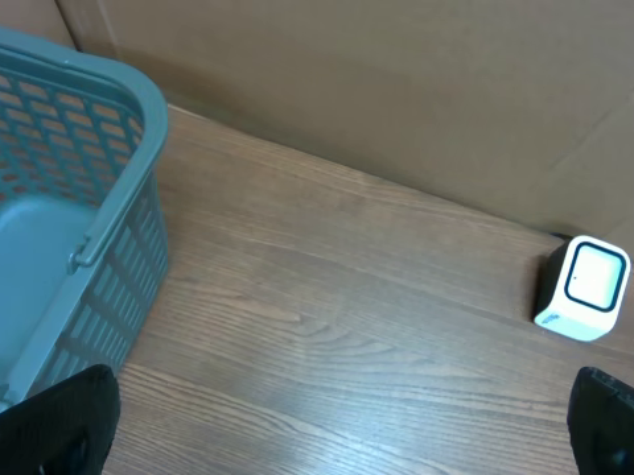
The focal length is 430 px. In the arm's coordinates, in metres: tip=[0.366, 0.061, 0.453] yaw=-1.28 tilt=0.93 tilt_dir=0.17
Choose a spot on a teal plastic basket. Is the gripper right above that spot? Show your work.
Teal plastic basket: at (111, 238)
Going straight down, the gripper lands at: (269, 441)
Offset right in the image ≈ -0.130 m
Offset up in the image ≈ 0.123 m
Image right, in the arm's axes = (cos(yaw), sin(yaw)) = (cos(-1.28), sin(-1.28)) = (0.287, -0.958)
Image up, in the arm's axes = (-sin(yaw), cos(yaw)) = (0.958, 0.287)
Move = offset right × image right + offset up × image up = -0.130 × (0.287, -0.958) + 0.123 × (0.958, 0.287) = (0.081, 0.160) m
Target = tip + move = (0.366, 0.061) + (0.081, 0.160) = (0.447, 0.221) m
Distance to move = √(0.081² + 0.160²) = 0.179 m
Lined up (within 0.02 m)? 0.179 ≥ 0.02, so no
